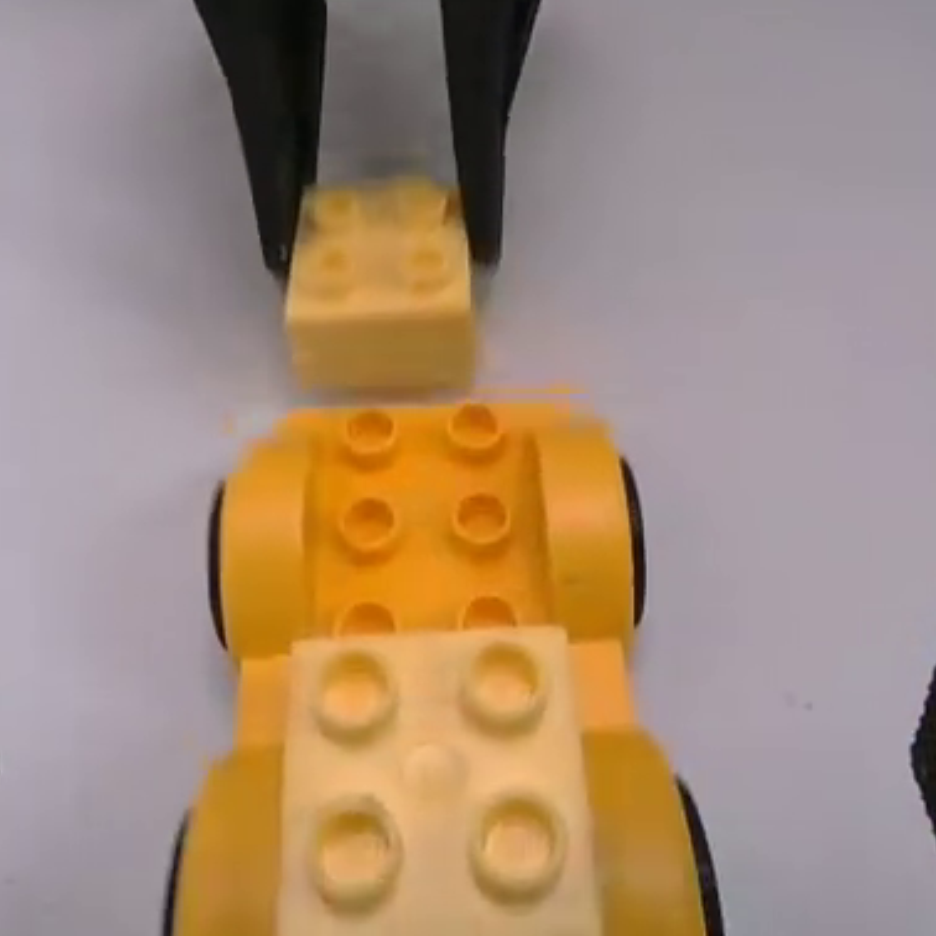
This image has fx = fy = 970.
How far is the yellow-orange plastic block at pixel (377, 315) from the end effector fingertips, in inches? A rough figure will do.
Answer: 3 in.
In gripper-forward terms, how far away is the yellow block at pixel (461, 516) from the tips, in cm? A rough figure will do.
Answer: 5 cm.
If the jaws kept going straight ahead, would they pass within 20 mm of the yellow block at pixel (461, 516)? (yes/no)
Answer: Yes.
